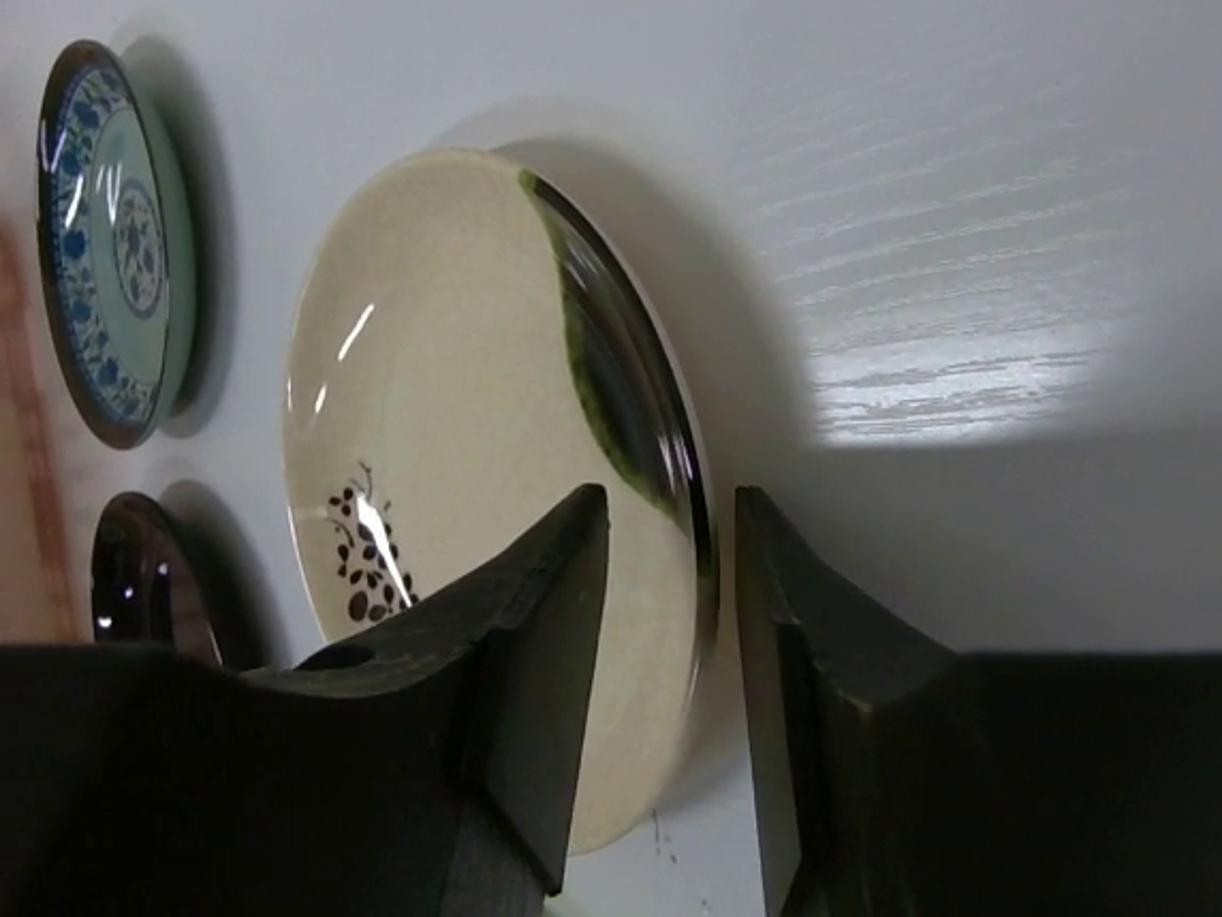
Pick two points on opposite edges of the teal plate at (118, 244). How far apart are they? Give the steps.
Real span ≈ 14.6 cm
Edge pixels: (101, 44), (132, 446)
Span in the image = √((132 − 101)² + (446 − 44)²) = 403 px
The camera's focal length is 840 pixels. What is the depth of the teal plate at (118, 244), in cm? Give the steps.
Distance from the camera = focal length × real span ÷ span in the image = 840 × 14.6 ÷ 403 = 30.4 cm
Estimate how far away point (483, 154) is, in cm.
16.4
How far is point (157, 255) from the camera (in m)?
0.313
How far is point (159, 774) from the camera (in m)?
0.036
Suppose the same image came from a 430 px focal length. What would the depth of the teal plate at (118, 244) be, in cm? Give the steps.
Distance from the camera = focal length × real span ÷ span in the image = 430 × 14.6 ÷ 403 = 15.6 cm
